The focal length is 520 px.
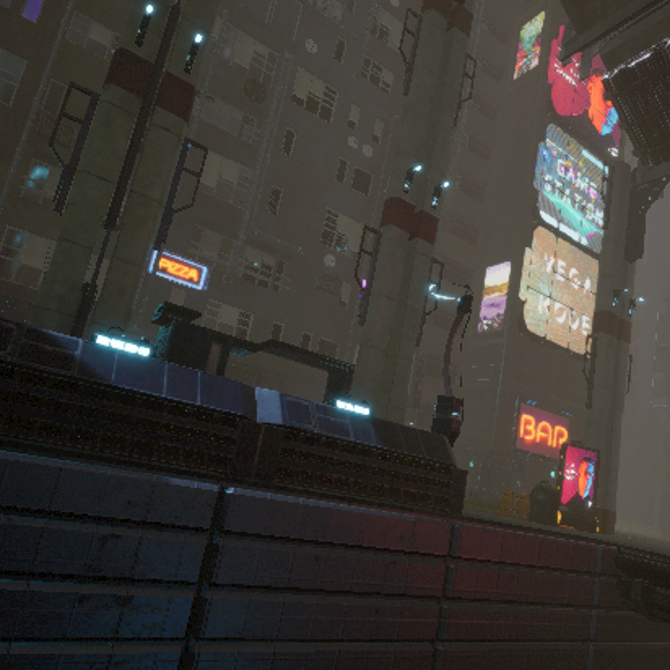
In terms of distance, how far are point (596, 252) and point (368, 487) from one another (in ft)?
94.7

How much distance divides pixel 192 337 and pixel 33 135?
11525mm

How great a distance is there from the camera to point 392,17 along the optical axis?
28.9m

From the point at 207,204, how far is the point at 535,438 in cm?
2175

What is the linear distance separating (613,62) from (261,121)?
1583 centimetres

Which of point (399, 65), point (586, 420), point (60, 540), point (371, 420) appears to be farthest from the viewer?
point (399, 65)

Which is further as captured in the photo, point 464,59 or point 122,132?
point 464,59

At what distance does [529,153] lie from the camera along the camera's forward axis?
3241 cm

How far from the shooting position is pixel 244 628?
9550 mm

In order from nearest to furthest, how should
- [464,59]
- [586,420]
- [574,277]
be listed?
1. [464,59]
2. [586,420]
3. [574,277]

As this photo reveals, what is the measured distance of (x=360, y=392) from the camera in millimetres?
16739

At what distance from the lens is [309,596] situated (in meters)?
10.5

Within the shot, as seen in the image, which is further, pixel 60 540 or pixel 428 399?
pixel 428 399

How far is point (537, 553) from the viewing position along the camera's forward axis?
546 inches

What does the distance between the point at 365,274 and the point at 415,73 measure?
355 inches

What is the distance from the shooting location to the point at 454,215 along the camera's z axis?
108 ft

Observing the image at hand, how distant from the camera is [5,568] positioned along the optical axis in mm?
7821

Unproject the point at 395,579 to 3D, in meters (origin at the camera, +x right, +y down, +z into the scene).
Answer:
(1.38, 5.53, 11.41)

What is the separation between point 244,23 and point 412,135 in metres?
10.7

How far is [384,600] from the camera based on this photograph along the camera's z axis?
37.0 ft

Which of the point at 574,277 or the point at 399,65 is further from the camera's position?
the point at 574,277

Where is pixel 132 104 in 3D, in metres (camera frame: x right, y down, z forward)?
(-5.30, -6.00, 14.09)

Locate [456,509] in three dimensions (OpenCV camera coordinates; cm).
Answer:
(315, 457, 1324)
